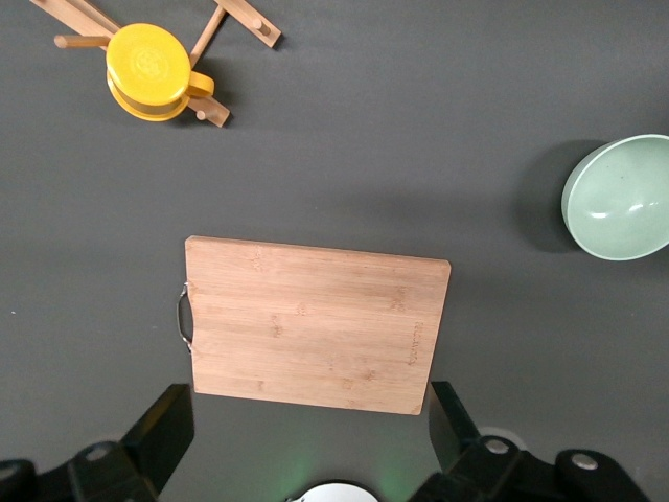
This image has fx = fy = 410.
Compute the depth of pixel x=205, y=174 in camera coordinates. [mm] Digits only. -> 482
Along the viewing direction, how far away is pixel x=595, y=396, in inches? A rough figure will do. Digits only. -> 23
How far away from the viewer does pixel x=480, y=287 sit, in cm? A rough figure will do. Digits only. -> 52
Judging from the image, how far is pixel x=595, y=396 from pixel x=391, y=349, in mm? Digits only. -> 309
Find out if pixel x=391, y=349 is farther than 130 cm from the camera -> No.
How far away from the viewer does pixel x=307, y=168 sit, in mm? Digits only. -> 475
